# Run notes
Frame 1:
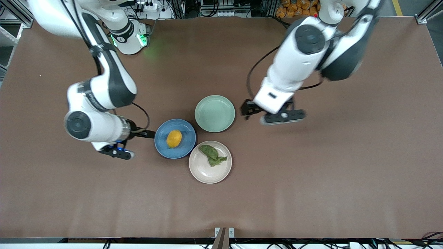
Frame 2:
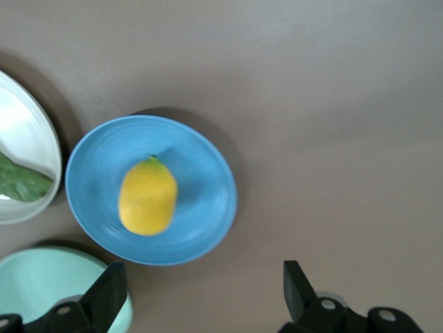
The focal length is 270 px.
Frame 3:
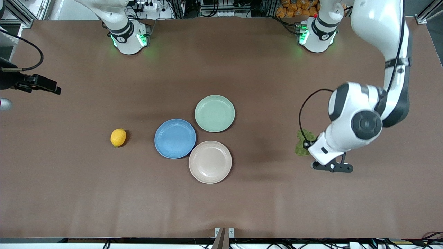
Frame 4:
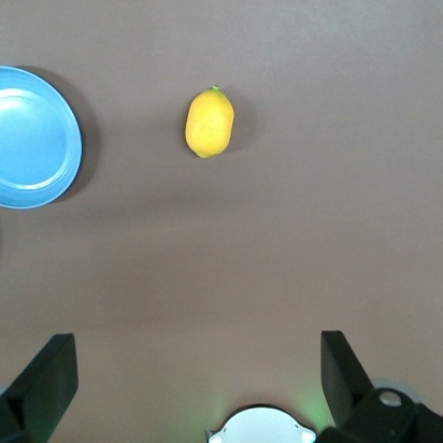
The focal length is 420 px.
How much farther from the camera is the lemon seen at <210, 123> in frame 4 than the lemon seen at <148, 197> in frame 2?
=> 24.4 cm
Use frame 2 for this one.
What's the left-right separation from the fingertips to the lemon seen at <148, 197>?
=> 6.5 cm to the left
